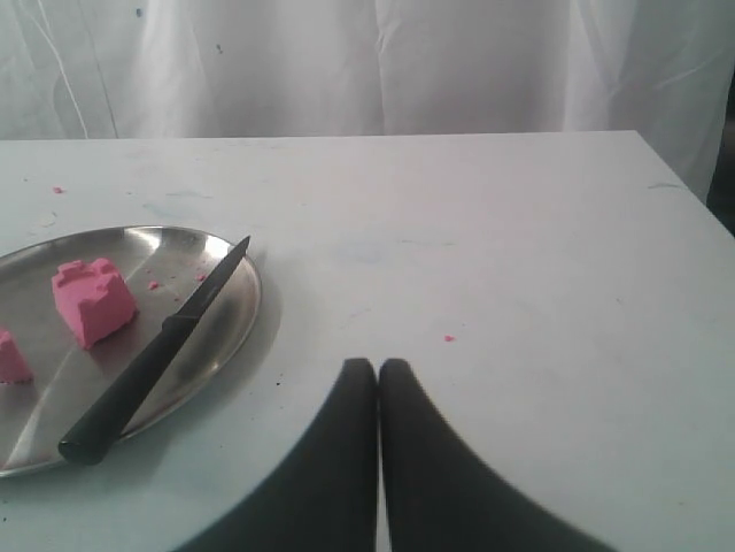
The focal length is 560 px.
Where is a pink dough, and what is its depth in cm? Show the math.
Location: (95, 304)
Endpoints: (70, 262), (113, 331)
Size in pixels = sqrt((113 - 70)^2 + (331 - 262)^2) = 81 px
Real size: about 6.2 cm
Distance from the camera = focal length * real size / size in pixels = 560 * 6.2 / 81 = 42.9 cm
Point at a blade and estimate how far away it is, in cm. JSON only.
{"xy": [204, 293], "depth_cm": 42.0}
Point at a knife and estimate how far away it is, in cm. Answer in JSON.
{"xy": [87, 442], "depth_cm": 29.3}
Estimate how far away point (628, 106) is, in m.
0.706
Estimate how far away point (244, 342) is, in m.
0.387
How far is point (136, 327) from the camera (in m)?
0.416
